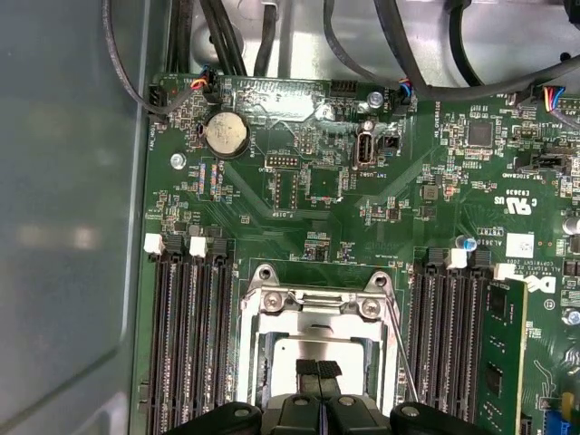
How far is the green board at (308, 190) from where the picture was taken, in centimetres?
17.5 centimetres
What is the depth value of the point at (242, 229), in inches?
6.9 inches
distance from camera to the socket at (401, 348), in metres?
0.171 metres
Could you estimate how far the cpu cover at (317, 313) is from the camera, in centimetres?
16.8 centimetres
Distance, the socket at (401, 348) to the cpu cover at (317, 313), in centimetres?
4.4 centimetres
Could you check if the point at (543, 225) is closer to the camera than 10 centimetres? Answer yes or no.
no
